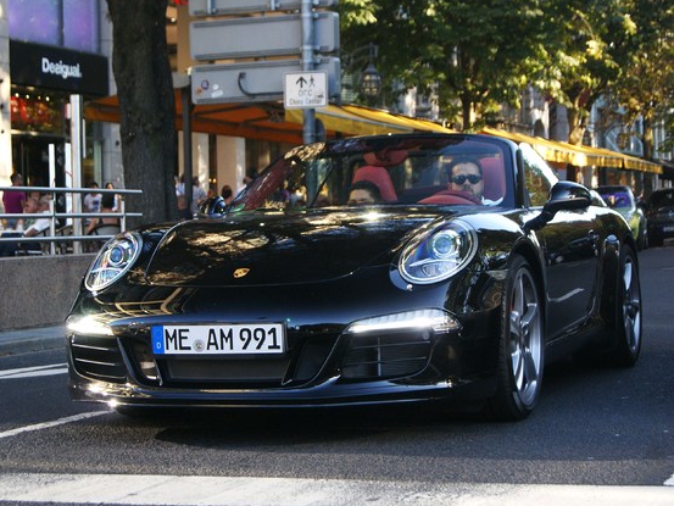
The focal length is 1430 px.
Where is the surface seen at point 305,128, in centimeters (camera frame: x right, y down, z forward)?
(-35, -138, 1583)

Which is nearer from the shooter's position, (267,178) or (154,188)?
(267,178)

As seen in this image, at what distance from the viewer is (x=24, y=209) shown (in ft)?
40.5

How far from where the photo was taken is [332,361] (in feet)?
17.4

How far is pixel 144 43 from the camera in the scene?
47.4ft

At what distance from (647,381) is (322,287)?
105 inches

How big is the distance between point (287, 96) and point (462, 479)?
1066cm

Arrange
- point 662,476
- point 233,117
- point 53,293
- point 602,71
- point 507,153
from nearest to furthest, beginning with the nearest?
1. point 662,476
2. point 507,153
3. point 53,293
4. point 233,117
5. point 602,71

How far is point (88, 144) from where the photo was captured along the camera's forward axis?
2841 cm

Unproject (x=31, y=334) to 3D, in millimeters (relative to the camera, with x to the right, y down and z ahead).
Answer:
(-2436, 650, 11384)

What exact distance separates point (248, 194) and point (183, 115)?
409 inches

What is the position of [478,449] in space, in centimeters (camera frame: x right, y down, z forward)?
(52, 73, 530)

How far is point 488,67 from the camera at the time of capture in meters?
31.2

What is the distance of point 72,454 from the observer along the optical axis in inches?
212

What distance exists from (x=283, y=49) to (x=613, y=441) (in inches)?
437

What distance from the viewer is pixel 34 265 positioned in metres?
12.2

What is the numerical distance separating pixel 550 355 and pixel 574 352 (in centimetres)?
88

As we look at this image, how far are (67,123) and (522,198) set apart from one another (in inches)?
867

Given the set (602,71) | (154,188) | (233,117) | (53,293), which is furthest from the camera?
(602,71)

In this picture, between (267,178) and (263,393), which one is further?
(267,178)

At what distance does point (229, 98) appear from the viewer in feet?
52.2

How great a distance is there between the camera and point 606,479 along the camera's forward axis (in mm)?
4698

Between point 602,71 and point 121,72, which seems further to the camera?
point 602,71
